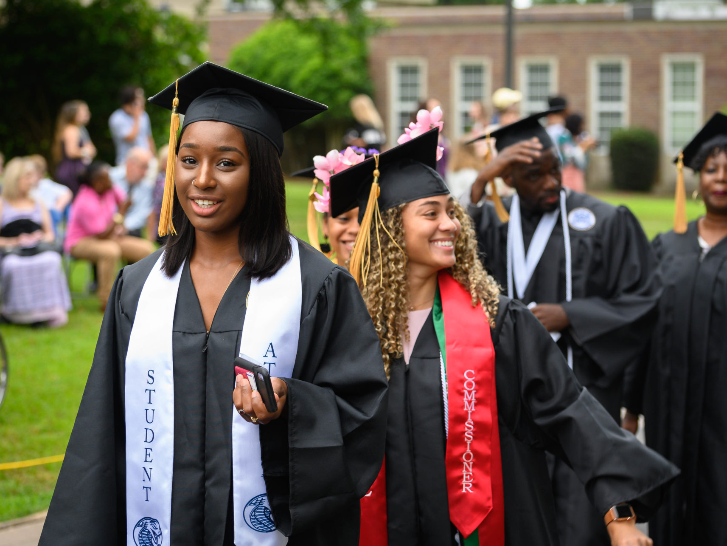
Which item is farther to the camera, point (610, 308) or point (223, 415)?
point (610, 308)

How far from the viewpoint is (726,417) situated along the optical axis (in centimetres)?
440

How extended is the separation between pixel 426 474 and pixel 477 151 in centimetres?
737

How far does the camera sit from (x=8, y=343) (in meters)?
8.72

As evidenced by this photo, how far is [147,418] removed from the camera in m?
2.44

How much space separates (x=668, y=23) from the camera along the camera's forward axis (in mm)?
30489

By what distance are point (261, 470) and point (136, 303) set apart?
603 mm

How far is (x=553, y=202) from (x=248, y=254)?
2652 millimetres

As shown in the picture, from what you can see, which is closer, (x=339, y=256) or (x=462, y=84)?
(x=339, y=256)

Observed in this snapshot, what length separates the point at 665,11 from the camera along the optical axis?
103ft

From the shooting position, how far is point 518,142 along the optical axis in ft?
15.9

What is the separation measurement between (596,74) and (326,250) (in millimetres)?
28787

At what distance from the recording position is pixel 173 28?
1550cm

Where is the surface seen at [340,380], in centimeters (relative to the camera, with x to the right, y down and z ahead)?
(-6, 29, 243)

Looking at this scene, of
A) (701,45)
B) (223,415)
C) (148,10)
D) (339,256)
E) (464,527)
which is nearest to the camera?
(223,415)

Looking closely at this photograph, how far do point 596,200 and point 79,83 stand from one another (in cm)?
1224

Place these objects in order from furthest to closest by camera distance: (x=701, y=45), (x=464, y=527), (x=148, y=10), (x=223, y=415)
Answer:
(x=701, y=45) → (x=148, y=10) → (x=464, y=527) → (x=223, y=415)

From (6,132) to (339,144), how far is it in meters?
18.5

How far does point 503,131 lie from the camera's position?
4.92 m

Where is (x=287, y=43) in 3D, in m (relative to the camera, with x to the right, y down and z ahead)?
(-2.70, -8.11, 31.50)

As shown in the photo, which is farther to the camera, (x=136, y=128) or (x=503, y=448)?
(x=136, y=128)

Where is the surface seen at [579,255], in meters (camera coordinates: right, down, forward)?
(1.15, -0.09, 4.75)

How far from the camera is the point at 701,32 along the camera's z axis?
30398mm
